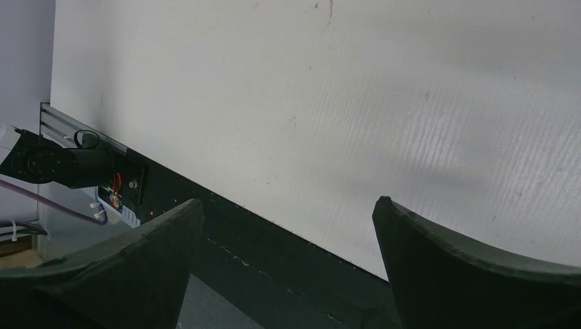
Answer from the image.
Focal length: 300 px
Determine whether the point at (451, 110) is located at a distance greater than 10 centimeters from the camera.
Yes
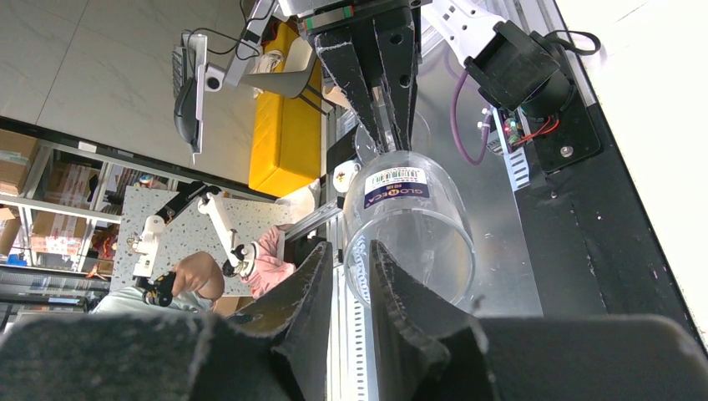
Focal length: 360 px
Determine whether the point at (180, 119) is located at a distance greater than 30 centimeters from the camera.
Yes
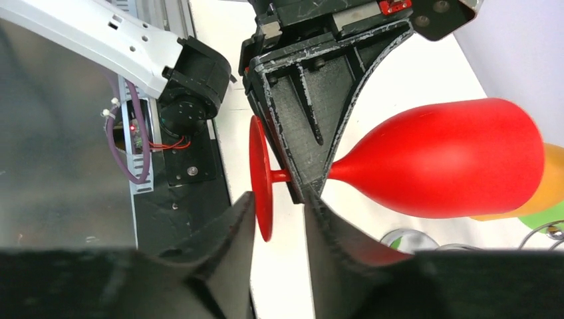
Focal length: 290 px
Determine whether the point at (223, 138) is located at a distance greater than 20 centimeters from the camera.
Yes
